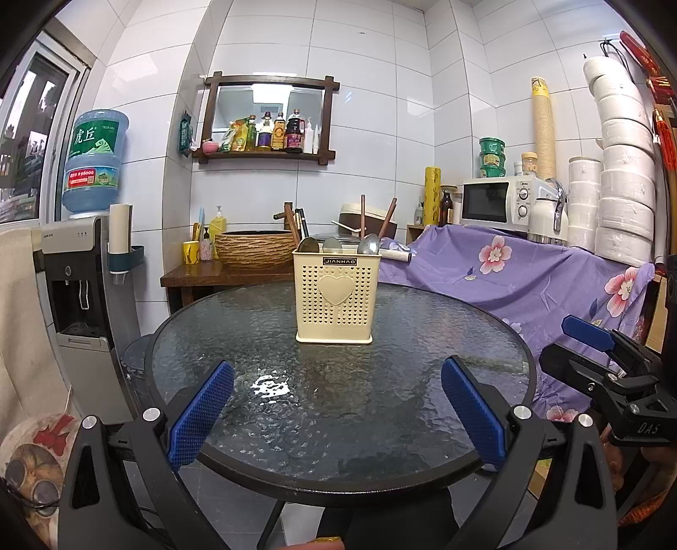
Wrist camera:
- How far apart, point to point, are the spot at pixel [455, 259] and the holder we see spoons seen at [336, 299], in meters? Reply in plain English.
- The segment joining the spot at pixel [455, 259] and the holder we see spoons seen at [336, 299] has a length of 0.861 m.
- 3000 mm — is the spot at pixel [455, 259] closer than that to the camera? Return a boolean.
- true
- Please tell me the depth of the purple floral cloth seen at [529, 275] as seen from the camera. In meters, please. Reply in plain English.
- The range from the camera to the purple floral cloth seen at [529, 275] is 0.708 m.
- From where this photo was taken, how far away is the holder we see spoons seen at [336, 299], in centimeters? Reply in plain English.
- The range from the camera to the holder we see spoons seen at [336, 299] is 42.5 cm.
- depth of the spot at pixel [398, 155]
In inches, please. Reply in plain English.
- The spot at pixel [398, 155] sits 57.3 in from the camera.
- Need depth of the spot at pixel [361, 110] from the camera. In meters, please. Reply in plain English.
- The spot at pixel [361, 110] appears at a camera distance of 1.320 m.
